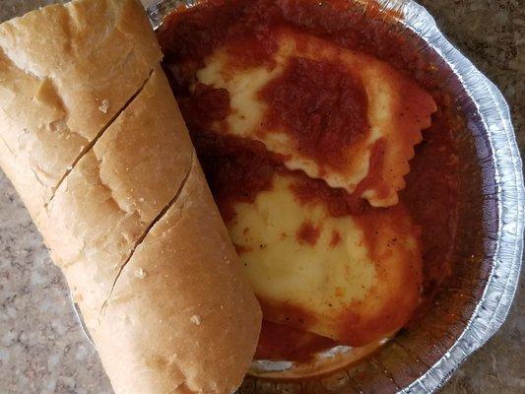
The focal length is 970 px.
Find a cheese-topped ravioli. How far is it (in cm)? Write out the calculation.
Location: (326, 112)
Endpoints: (206, 61), (413, 150)
Apparent span = sqrt((413 - 206)**2 + (150 - 61)**2) = 225 px
True span ~ 8.0 cm
Distance = focal length * true span / apparent span = 970 * 8.0 / 225 = 34.5 cm
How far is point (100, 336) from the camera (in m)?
0.302
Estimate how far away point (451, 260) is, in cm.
35.7
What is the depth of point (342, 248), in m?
0.339
